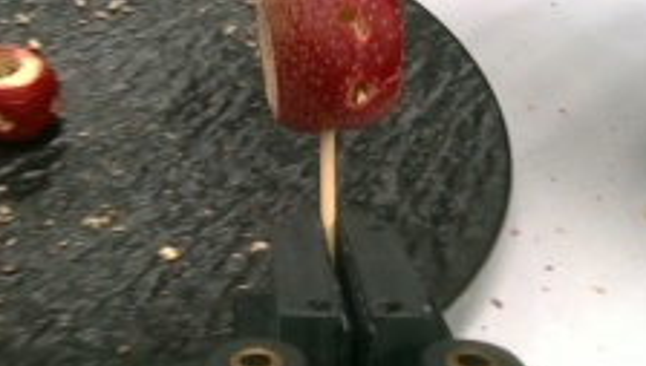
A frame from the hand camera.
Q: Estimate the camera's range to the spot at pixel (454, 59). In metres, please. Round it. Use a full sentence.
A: The spot at pixel (454, 59) appears at a camera distance of 0.22 metres.
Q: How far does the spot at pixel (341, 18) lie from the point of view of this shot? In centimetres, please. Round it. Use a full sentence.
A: From the viewpoint of this photo, the spot at pixel (341, 18) is 8 centimetres away.
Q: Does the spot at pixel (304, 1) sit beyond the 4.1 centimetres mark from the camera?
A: Yep.
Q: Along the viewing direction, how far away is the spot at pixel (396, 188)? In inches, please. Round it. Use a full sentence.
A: From where the picture was taken, the spot at pixel (396, 188) is about 7 inches away.
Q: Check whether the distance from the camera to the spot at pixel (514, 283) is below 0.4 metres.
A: Yep.
